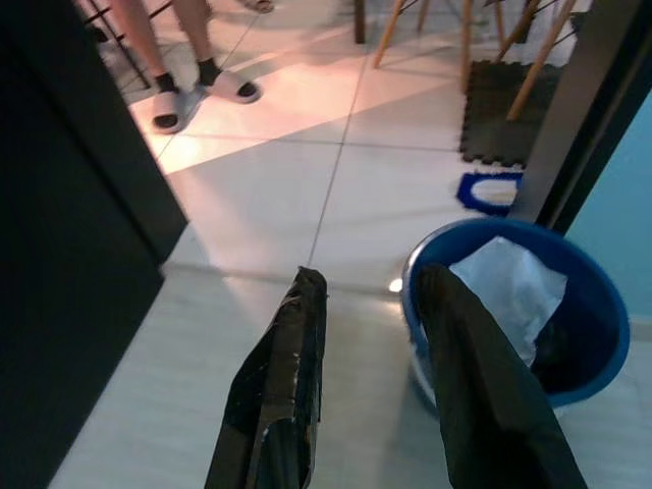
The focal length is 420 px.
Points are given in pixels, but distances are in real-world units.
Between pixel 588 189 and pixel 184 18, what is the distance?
1221mm

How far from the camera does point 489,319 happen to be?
80mm

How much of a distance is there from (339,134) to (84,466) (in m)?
0.992

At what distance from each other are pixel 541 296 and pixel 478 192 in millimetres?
476

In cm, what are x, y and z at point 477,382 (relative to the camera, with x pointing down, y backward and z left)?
(2.2, -6.8, -2.4)

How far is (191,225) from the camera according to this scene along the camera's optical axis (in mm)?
1045

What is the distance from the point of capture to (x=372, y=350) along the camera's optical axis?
81.6 cm

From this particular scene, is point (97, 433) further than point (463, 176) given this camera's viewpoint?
No

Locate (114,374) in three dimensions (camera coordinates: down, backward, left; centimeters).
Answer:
(25.5, -82.3, 43.3)

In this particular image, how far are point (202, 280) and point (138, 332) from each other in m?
0.169

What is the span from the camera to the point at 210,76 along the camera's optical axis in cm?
136.8

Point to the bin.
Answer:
[596,341]

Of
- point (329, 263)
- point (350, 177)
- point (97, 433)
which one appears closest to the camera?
point (97, 433)

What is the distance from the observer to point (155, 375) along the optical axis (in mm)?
816

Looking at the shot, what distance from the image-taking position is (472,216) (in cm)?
100.5

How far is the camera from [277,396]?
6.3 cm

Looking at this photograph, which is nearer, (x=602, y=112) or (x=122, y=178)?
(x=602, y=112)

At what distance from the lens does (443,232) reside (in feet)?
2.020
